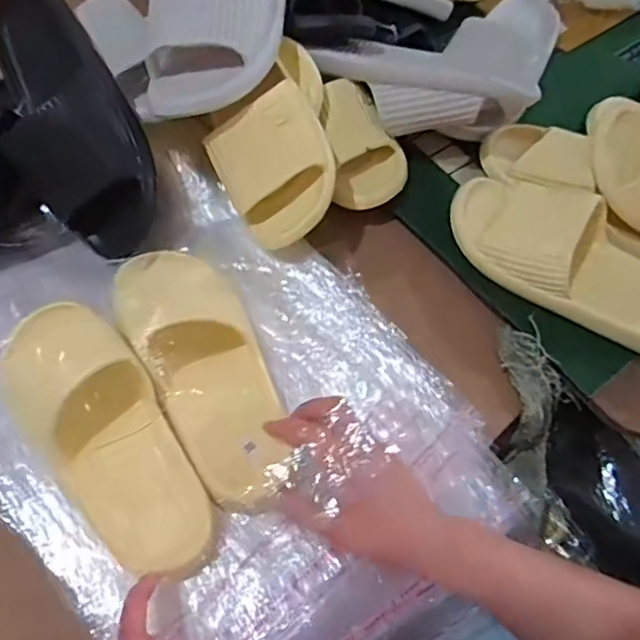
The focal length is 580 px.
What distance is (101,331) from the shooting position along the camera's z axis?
0.457 m

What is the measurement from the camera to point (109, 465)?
16.64 inches

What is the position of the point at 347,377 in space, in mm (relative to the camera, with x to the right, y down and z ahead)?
(21, 52, 503)

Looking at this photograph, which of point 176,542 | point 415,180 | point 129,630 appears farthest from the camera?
point 415,180

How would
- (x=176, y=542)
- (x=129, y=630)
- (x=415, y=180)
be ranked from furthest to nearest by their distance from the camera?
(x=415, y=180) > (x=176, y=542) > (x=129, y=630)

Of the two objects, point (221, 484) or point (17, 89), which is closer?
point (221, 484)

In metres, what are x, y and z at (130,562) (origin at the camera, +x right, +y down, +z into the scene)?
(-0.141, 0.180, 0.403)

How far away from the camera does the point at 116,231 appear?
52.3 cm

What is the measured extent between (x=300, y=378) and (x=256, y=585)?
0.175 metres

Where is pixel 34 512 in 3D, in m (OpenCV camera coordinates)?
(-0.226, 0.152, 0.425)

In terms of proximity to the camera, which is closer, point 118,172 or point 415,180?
point 118,172

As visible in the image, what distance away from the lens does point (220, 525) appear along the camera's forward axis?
0.437 meters

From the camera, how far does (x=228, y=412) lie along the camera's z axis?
0.457 m

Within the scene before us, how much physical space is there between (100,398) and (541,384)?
0.391m

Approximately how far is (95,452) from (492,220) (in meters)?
0.436

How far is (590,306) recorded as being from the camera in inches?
21.82

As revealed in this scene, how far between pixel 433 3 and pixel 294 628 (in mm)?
709

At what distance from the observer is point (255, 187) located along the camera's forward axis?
54.2 cm

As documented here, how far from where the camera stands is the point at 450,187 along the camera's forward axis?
25.19 inches

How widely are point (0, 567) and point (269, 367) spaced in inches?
12.78

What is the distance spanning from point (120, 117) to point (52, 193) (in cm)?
9.2

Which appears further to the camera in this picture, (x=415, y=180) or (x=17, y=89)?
(x=415, y=180)

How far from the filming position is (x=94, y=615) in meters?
0.399
